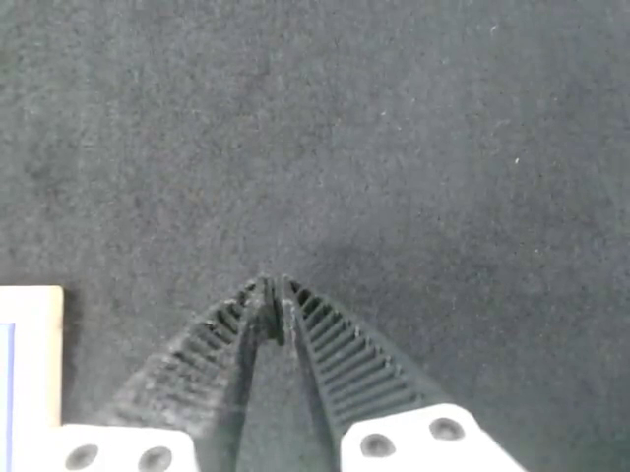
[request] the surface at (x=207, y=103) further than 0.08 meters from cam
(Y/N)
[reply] Y
